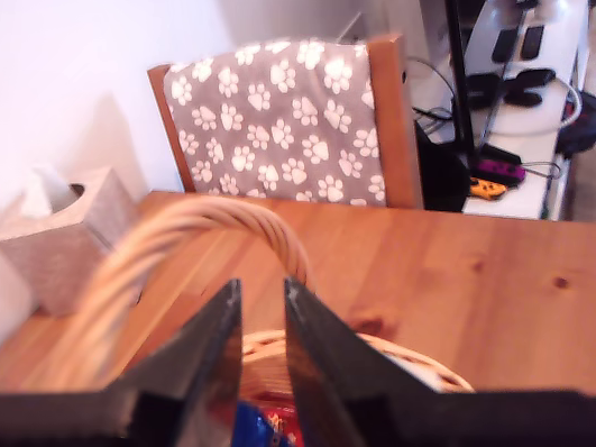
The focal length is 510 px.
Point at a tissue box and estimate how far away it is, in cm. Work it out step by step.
Location: (70, 234)
Edge pixels: (21, 275), (130, 196)
Apparent span = sqrt((130 - 21)^2 + (275 - 196)^2) = 135 px
Real span ≈ 13.9 cm
Distance = focal length * real span / apparent span = 510 * 13.9 / 135 = 52.5 cm
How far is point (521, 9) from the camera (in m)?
1.455
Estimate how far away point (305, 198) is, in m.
0.593
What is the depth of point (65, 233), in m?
0.496
